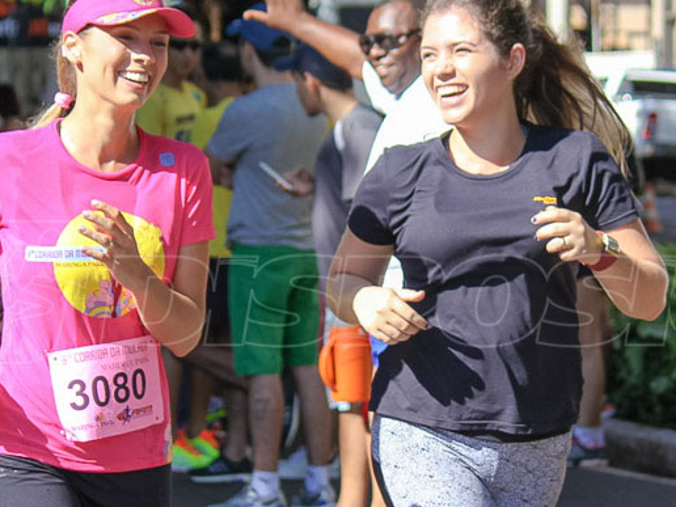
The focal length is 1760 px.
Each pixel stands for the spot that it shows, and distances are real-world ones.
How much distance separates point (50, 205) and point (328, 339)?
2.35 metres

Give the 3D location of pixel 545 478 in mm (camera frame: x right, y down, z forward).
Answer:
(460, 500, 3883)

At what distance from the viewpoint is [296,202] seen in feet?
26.1

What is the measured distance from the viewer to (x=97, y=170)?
13.0ft

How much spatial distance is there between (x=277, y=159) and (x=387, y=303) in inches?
168

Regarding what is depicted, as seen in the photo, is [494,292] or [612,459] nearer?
[494,292]

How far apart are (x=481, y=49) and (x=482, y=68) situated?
0.05 m

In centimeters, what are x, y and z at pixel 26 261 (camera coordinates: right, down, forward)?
(-67, 2, 386)

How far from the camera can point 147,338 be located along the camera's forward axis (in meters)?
3.98

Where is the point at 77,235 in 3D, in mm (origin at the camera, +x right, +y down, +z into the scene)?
(-560, -39, 3853)

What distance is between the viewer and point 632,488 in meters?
8.14

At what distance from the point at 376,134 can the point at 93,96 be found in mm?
2560

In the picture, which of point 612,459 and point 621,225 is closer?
point 621,225

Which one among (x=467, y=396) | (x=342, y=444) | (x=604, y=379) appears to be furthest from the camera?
(x=604, y=379)

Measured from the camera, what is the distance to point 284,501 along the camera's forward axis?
25.9ft

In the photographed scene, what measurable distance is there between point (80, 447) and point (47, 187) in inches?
22.4

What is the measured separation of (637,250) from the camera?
3.81 meters

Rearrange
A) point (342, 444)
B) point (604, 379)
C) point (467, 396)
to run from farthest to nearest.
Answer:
point (604, 379), point (342, 444), point (467, 396)

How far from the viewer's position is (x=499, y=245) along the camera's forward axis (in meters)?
3.79

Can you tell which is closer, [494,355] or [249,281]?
[494,355]

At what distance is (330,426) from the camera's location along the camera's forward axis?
7.80 metres

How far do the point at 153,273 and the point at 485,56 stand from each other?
87 centimetres

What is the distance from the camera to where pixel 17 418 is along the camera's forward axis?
12.6ft
